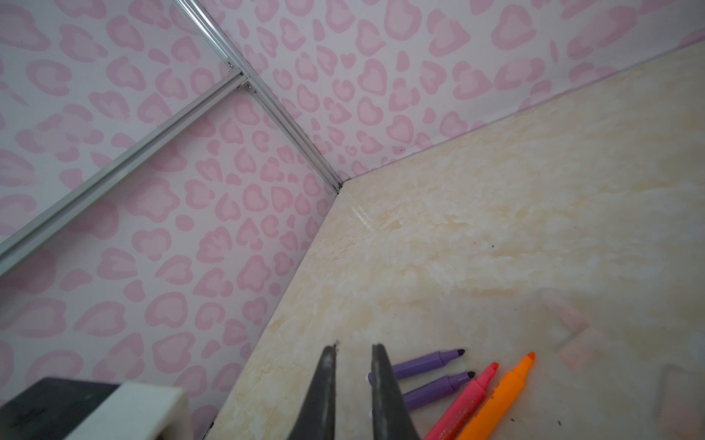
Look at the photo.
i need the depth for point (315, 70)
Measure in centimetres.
60.3 centimetres

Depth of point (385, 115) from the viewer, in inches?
24.1 inches

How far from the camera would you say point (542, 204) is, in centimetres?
31.7 centimetres

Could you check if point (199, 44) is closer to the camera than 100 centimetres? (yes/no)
Yes

